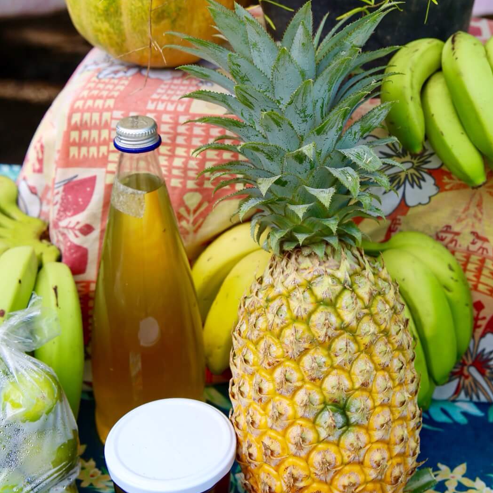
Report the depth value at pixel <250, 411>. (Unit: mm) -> 682
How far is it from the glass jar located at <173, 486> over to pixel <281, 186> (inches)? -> 7.9
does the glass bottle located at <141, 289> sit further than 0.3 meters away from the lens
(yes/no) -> Yes.
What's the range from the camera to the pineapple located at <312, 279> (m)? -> 0.675
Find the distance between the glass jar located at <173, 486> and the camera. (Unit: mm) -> 651
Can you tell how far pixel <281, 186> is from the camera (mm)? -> 673
